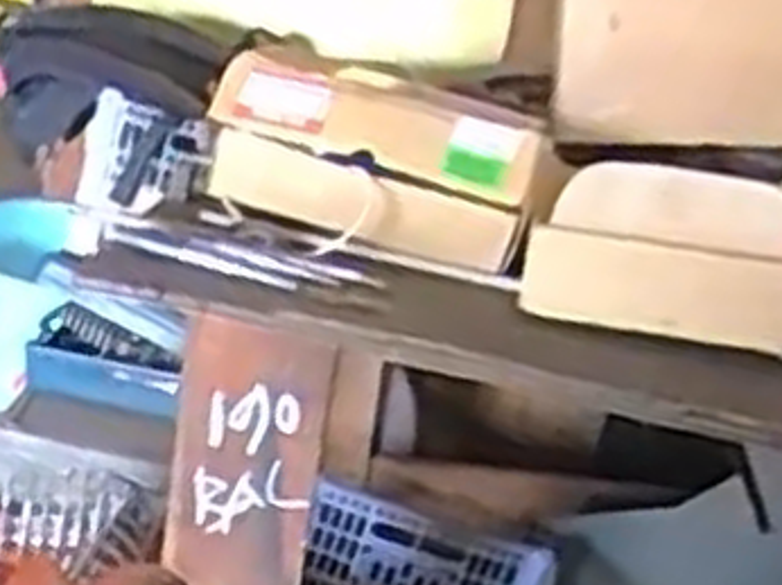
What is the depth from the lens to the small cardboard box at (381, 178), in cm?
132.0
